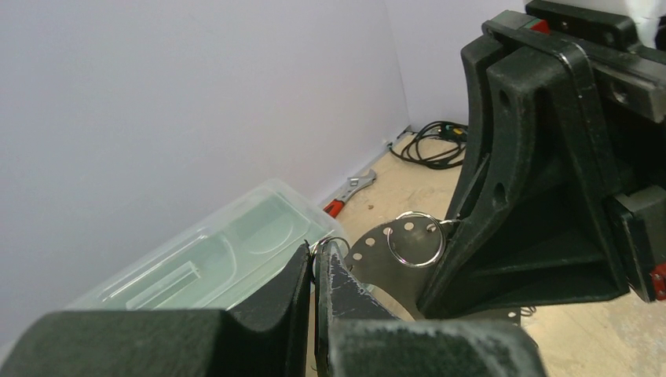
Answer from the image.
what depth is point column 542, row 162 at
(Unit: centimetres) That's 10.2 centimetres.
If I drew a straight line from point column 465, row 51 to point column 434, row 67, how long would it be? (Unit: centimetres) Just about 74.8 centimetres.
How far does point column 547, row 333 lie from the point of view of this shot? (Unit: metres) 0.423 metres, roughly.
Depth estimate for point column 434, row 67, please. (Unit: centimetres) The depth is 80.1 centimetres.
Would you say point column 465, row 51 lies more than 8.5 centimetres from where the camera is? Yes.
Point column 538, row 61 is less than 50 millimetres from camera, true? No.
